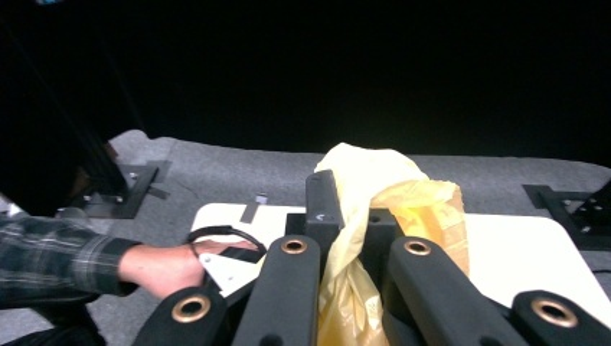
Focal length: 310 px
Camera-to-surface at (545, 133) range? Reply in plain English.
Its depth is about 118.4cm.

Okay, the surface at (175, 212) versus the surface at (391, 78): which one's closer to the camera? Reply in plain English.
That's the surface at (391, 78).

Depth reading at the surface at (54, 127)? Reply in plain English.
That's 109.4cm.

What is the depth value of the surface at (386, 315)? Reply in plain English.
Its depth is about 7.6cm.

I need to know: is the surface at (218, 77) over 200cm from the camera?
no

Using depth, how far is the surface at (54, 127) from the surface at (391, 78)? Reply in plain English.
It comes to 118.8cm.

